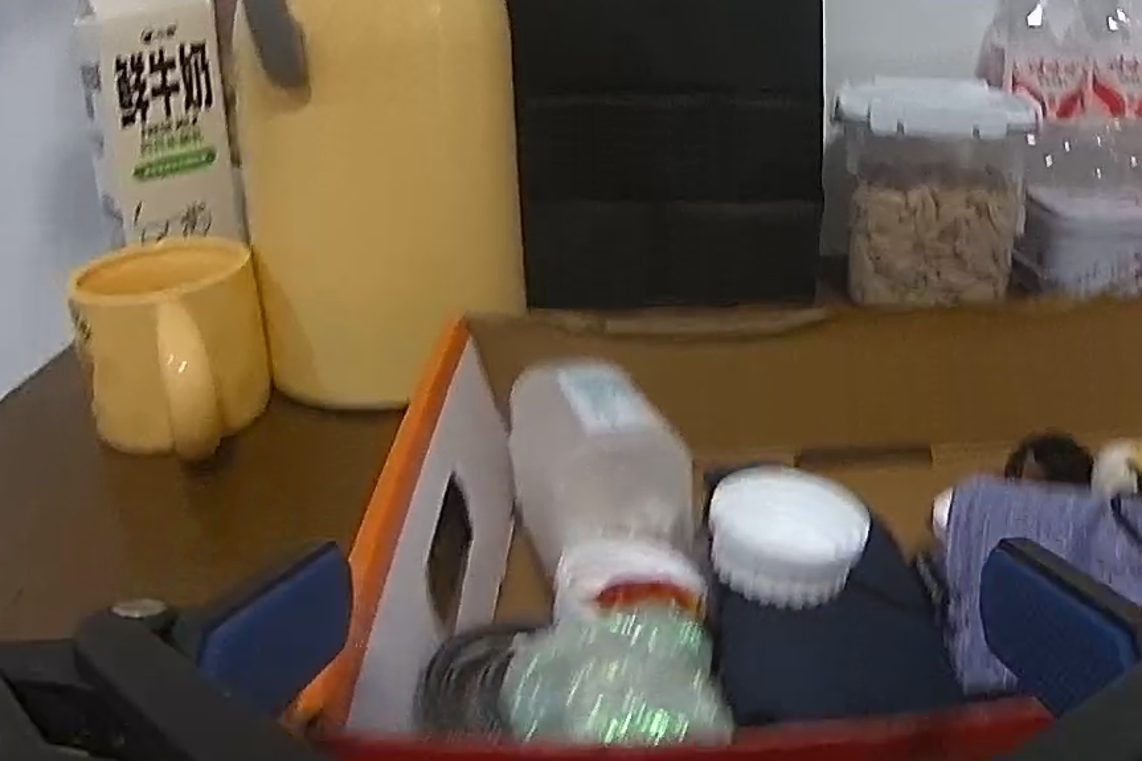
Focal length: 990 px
Prompt: If only the left half of the picture were kept, would the part of the box at [148, 37] be cropped out?
Response: No

Prompt: To bring the camera into contact with one of the yellow mug at [163, 318] or the white cap at [789, 532], which needs less travel?
Response: The white cap

Prompt: Someone behind the camera is looking at the white cap at [789, 532]. Which way should they turn their head to see the white bottle at [597, 461], left or right?
Response: Left

Prompt: If the white bottle at [597, 461] stays put and the yellow mug at [163, 318] is nudged sideways toward it, is the yellow mug at [163, 318] nudged right or left?
Response: Right

Prompt: Would sliding the yellow mug at [163, 318] rightward in the image start closing the horizontal gap to the white cap at [789, 532]?
Response: Yes

Prompt: If this photo were flipped upside down, would the white bottle at [597, 461] appear below the yellow mug at [163, 318]?
Response: No

